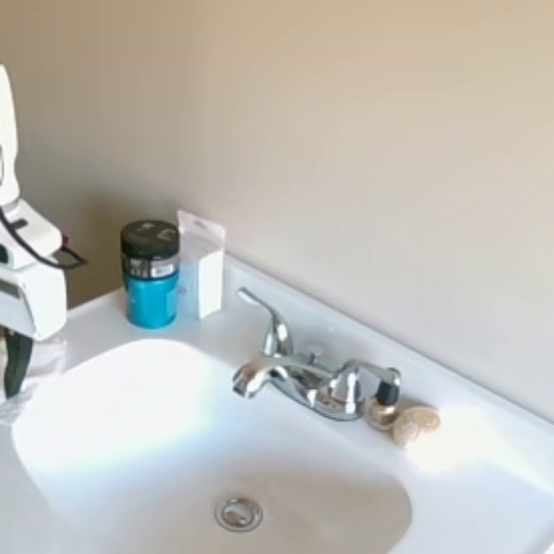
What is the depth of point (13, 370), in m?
0.812
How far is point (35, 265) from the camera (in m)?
0.736
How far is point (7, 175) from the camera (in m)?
0.724
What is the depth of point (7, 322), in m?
0.773
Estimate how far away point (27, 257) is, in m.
0.715
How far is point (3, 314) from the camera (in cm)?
77.0
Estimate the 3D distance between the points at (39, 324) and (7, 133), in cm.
17.7
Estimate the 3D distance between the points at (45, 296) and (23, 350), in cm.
8.9
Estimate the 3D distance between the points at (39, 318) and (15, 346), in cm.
6.8
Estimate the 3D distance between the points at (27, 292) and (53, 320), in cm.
4.3
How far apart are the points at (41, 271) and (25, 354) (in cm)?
11.2
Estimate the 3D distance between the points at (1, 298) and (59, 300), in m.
0.058
